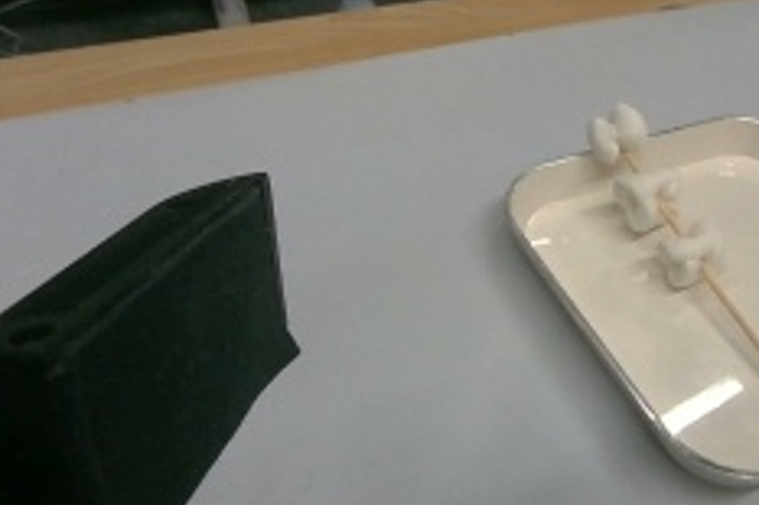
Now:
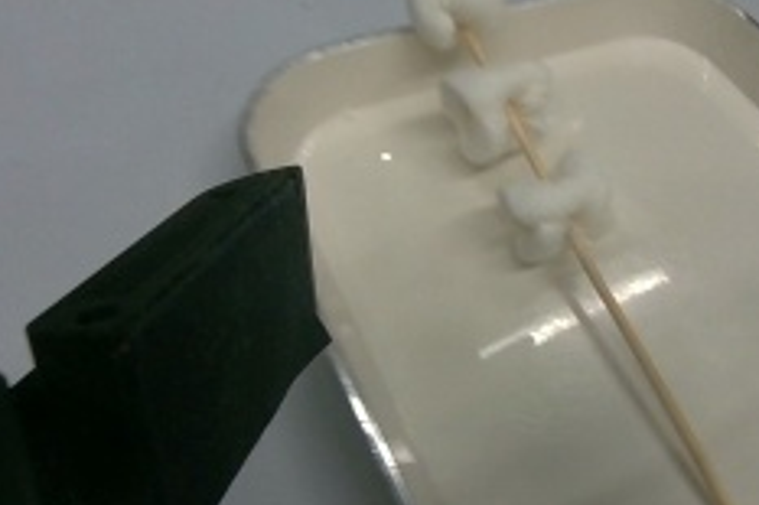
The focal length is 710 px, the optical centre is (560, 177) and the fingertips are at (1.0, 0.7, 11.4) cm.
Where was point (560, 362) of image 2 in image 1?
[702, 341]
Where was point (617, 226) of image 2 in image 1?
[729, 267]
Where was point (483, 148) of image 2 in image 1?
[644, 221]
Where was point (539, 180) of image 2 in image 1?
[680, 238]
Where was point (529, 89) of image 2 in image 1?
[669, 185]
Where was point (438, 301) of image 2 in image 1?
[627, 309]
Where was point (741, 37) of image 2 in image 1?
out of view
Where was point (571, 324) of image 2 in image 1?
[706, 322]
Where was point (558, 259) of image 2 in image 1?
[696, 285]
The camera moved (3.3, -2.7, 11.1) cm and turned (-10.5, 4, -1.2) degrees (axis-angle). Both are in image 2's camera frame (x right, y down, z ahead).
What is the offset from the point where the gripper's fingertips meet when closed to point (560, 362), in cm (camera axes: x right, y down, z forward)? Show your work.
In image 1: (702, 341)
Lens distortion: small
Without the rotation = (702, 341) rotated by (10.5, -4, 1.2) degrees = (646, 209)
Parallax in y = 209 - 362 = -153 px
Pixels from centre = 209 - 177 = 32 px
Depth = (focal length × move down - pixels from centre × move ahead) / parallax = (710 × (-2.7) - 32 × 11.1) / (-153) = (-1917 - 355.2) / (-153) = -2272.2 / (-153) = 14.9 cm
Right of the camera = (x - centre x) × depth / focal length = (560 - 560) × 14.9 / 710 = 0.0 cm
Down from the camera = (y - centre y) × depth / focal length = (362 - 177) × 14.9 / 710 = 3.9 cm
From the fingertips = (right, down, depth) - fingertips = (0.0, 3.9, 14.9) - (1.0, 0.7, 11.4) = (-1.0, 3.2, 3.5) cm
Between the fingers? no
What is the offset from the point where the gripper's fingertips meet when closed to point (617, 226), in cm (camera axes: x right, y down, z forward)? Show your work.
In image 1: (729, 267)
Lens distortion: small
Without the rotation = (729, 267) rotated by (10.5, -4, 1.2) degrees = (676, 139)
Parallax in y = 139 - 226 = -87 px
Pixels from centre = 139 - 177 = -38 px
Depth = (focal length × move down - pixels from centre × move ahead) / parallax = (710 × (-2.7) - (-38) × 11.1) / (-87) = (-1917 - (-421.8)) / (-87) = -1495.2 / (-87) = 17.2 cm
Right of the camera = (x - centre x) × depth / focal length = (617 - 560) × 17.2 / 710 = 1.4 cm
Down from the camera = (y - centre y) × depth / focal length = (226 - 177) × 17.2 / 710 = 1.2 cm
From the fingertips = (right, down, depth) - fingertips = (1.4, 1.2, 17.2) - (1.0, 0.7, 11.4) = (0.4, 0.5, 5.8) cm
Between the fingers? no
